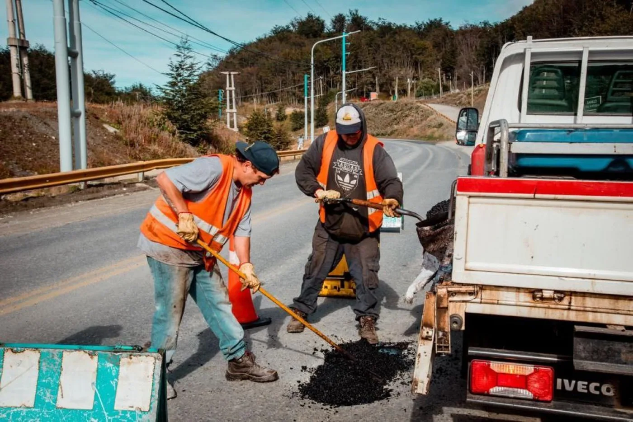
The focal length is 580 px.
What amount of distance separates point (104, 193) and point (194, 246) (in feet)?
34.0

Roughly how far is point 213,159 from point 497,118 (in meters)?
2.98

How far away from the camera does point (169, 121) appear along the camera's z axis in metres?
23.0

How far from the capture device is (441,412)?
3.49m

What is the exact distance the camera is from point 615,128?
354 centimetres

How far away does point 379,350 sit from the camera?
4.41m

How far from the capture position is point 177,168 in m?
3.49

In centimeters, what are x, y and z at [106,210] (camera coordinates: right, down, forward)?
(-394, 0, 1084)

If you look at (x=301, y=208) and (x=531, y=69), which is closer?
(x=531, y=69)

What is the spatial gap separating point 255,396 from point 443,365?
4.54 feet

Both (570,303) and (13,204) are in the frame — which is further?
(13,204)

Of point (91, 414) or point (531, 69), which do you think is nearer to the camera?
point (91, 414)

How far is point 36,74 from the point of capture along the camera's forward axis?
32.4 meters

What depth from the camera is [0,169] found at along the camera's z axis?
560 inches

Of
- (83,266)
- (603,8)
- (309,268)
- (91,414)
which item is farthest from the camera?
(603,8)

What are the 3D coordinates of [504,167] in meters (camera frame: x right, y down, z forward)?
(1.01, -0.23, 3.10)

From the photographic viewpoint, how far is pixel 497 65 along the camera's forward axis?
5480 millimetres

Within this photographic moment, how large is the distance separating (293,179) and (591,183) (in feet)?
48.9

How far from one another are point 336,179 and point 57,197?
9.18m

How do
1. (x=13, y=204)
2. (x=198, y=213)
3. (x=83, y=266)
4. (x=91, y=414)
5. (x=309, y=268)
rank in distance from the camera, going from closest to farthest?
(x=91, y=414) → (x=198, y=213) → (x=309, y=268) → (x=83, y=266) → (x=13, y=204)

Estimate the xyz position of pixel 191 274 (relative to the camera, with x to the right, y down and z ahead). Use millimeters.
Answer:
(-806, 406, 3725)

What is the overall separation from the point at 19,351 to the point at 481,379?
2176 millimetres

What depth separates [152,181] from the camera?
15617mm
